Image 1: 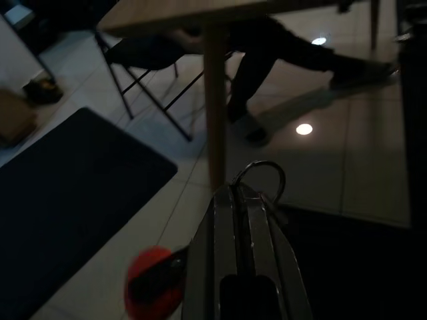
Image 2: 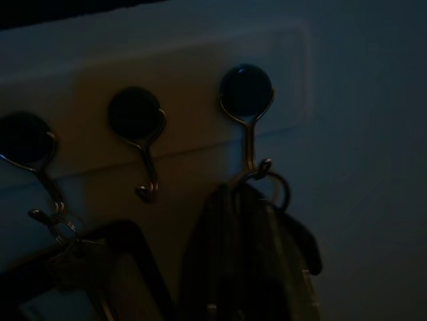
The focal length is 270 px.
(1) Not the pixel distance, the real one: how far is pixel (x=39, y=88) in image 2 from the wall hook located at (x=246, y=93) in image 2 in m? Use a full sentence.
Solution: Taking depth into account, pixel (x=39, y=88) in image 2 and the wall hook located at (x=246, y=93) in image 2 are 0.077 meters apart.
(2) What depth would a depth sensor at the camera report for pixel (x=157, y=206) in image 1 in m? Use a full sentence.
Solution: Seen from the camera, pixel (x=157, y=206) in image 1 lies at a depth of 1.035 meters.
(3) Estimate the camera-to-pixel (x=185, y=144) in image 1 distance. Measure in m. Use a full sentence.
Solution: From where the picture was taken, pixel (x=185, y=144) in image 1 is about 1.189 meters away.
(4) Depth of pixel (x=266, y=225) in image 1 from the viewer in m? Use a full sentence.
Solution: From the lens, pixel (x=266, y=225) in image 1 is about 0.079 meters away.
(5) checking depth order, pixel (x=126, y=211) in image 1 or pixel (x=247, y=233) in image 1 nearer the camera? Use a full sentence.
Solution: Comparing how far pixel (x=126, y=211) in image 1 and pixel (x=247, y=233) in image 1 are from the camera, the nearer is pixel (x=247, y=233) in image 1.
